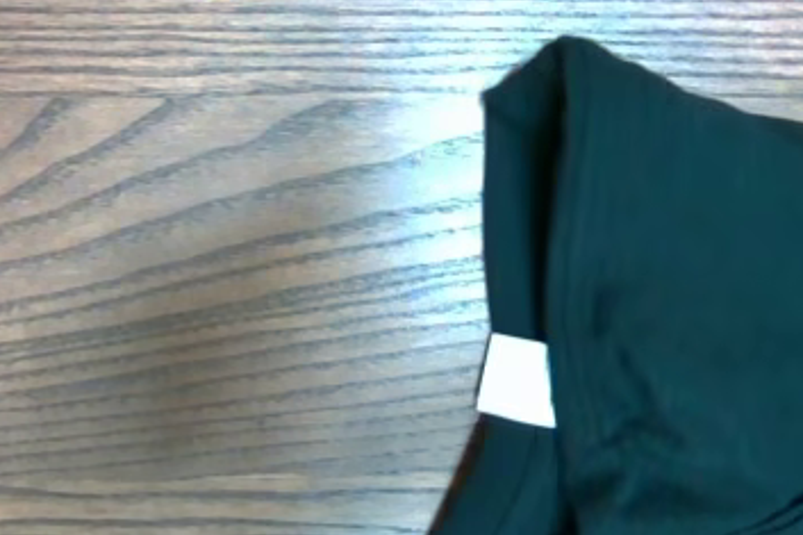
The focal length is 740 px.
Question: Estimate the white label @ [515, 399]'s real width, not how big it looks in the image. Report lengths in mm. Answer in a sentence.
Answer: For the white label @ [515, 399], the width is 22 mm.

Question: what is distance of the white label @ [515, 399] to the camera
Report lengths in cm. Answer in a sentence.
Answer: The range from the camera to the white label @ [515, 399] is 24.4 cm.

